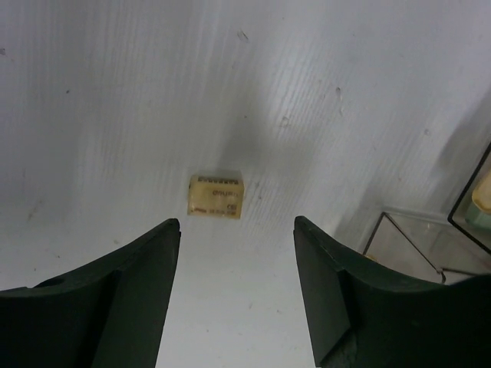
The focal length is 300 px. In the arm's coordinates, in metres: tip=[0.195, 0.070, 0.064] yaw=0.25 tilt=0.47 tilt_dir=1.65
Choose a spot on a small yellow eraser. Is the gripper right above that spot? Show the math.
Small yellow eraser: pixel (215, 195)
Spot straight below the gripper: (233, 196)
Offset right in the picture ≈ -0.011 m
Offset up in the picture ≈ 0.001 m
Picture right, in the arm's axes = (cos(yaw), sin(yaw)) = (cos(0.25), sin(0.25)) = (0.969, 0.247)
Picture up, in the arm's axes = (-sin(yaw), cos(yaw)) = (-0.247, 0.969)
Move = offset right × picture right + offset up × picture up = -0.011 × (0.969, 0.247) + 0.001 × (-0.247, 0.969) = (-0.011, -0.002) m
Goal = tip + move = (0.195, 0.070) + (-0.011, -0.002) = (0.184, 0.068) m
Length of the move = √((-0.011)² + (-0.002)²) = 0.011 m
Lined up (within 0.02 m)? 0.011 < 0.02, so yes
